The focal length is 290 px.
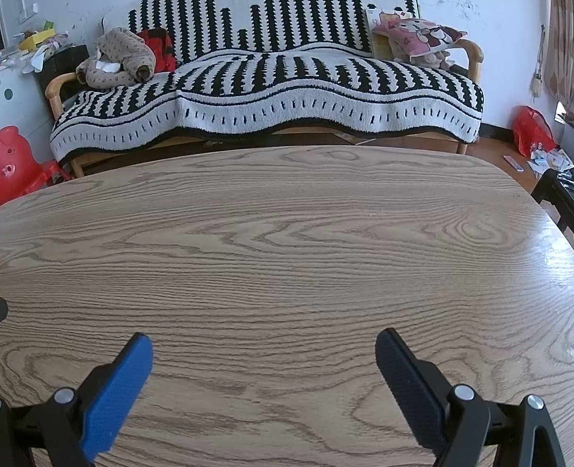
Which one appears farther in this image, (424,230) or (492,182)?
(492,182)

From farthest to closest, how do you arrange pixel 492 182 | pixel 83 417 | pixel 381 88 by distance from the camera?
pixel 381 88
pixel 492 182
pixel 83 417

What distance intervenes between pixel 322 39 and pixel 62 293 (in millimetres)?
1328

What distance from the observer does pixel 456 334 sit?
207 millimetres

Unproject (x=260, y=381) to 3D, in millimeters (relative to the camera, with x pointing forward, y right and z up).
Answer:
(190, -18, -107)

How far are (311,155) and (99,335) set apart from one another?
0.367m

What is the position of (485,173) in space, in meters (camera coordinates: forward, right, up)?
(0.399, 0.340, 0.108)

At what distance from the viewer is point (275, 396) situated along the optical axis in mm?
181

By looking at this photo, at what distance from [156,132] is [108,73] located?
45.0 cm

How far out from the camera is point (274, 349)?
20.9 cm

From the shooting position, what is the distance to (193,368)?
196 mm

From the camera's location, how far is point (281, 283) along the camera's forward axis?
25.6 centimetres

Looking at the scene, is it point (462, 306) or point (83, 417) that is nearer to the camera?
point (83, 417)

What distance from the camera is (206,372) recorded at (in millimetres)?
194

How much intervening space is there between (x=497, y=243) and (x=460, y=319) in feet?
0.450

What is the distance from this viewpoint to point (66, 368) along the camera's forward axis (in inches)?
7.29

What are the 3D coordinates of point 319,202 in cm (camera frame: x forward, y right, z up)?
(34.0, 3.9, 3.6)

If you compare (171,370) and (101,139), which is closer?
(171,370)

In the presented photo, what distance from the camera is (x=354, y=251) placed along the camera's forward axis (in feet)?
0.925

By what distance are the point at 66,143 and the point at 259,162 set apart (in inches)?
36.92

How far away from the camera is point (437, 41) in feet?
2.609

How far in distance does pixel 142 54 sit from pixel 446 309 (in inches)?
49.90

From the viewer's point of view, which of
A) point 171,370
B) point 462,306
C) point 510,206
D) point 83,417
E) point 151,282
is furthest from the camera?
point 510,206
